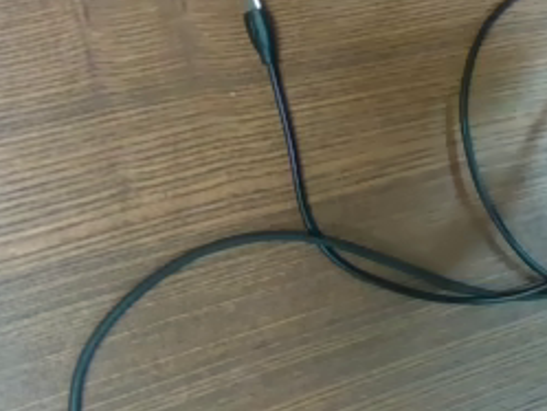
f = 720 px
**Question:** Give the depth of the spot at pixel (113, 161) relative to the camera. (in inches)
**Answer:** about 11.3 inches

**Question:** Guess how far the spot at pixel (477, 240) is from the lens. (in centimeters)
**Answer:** about 32.2 centimeters

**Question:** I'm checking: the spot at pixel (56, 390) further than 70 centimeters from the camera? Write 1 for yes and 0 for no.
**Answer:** 0

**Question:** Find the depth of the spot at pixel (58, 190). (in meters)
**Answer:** about 0.283 meters

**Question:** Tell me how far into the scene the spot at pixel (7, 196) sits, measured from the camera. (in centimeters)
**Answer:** about 28.0 centimeters

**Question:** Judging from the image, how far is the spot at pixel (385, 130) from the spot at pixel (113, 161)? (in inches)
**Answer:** about 4.5 inches

